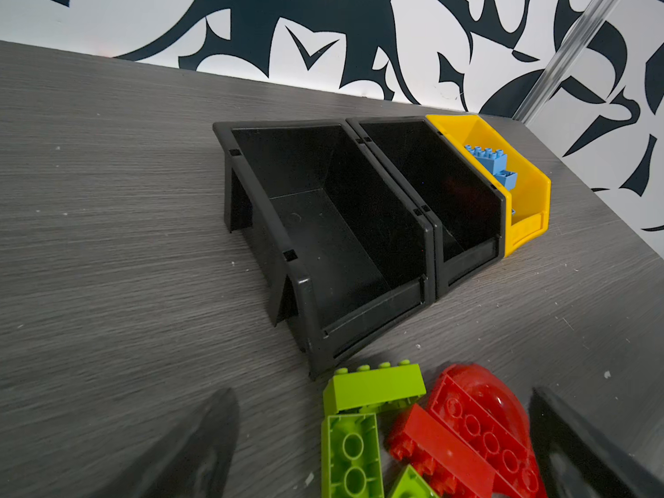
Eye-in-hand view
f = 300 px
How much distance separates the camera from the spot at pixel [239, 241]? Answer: Approximately 11.0 inches.
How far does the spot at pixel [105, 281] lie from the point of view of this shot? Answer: Somewhere near 9.3 inches.
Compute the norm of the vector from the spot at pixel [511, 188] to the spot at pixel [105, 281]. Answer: It's about 16.4 inches.
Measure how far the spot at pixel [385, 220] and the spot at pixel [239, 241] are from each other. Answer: Approximately 5.1 inches.
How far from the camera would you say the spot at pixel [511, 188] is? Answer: Close to 14.0 inches.
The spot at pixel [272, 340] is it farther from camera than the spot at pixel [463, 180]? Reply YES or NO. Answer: NO
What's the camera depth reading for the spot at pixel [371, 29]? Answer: It's 18.9 inches away.
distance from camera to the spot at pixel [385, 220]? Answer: The spot at pixel [385, 220] sits about 10.5 inches away.
